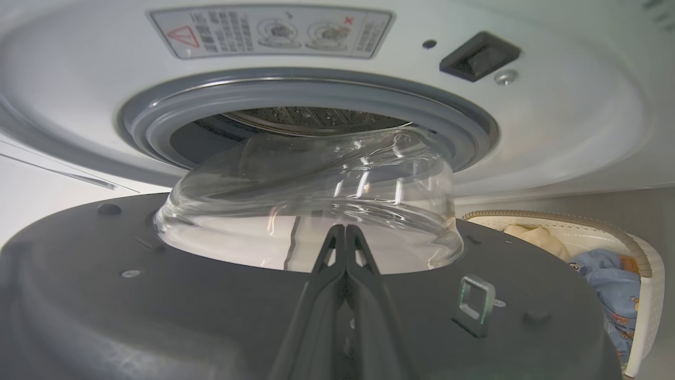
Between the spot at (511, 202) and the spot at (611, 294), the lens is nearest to the spot at (611, 294).
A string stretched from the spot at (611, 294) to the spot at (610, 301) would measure one centimetre.
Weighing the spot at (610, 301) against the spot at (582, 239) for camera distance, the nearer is the spot at (610, 301).
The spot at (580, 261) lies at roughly forty-two centimetres from the camera.
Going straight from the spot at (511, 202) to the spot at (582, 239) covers fourteen centimetres.
